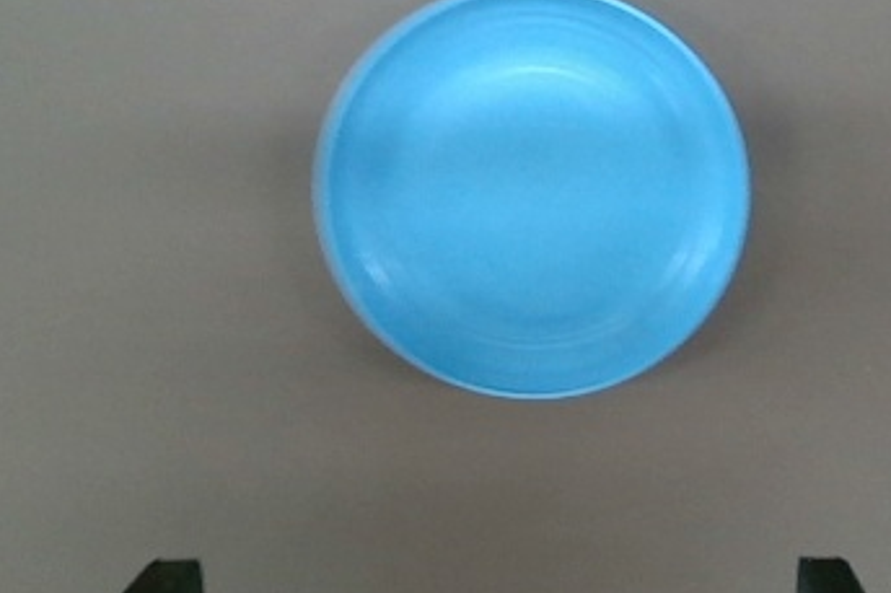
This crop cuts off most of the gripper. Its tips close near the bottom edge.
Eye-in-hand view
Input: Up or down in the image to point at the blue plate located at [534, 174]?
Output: up
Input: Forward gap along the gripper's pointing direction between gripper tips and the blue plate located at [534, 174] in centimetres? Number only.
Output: 32.3
